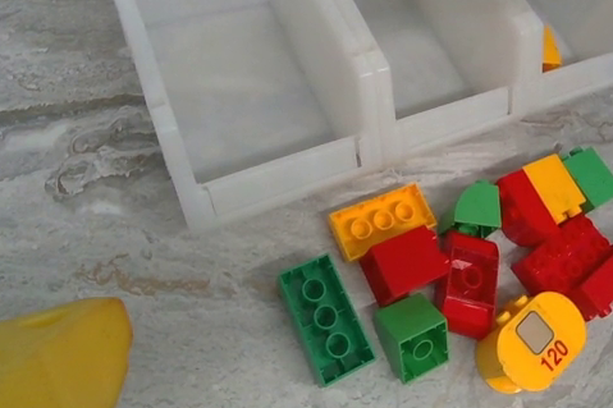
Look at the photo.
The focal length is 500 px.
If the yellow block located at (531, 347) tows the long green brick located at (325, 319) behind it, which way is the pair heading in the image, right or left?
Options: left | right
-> right
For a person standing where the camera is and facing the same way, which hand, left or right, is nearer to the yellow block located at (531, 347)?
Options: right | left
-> right
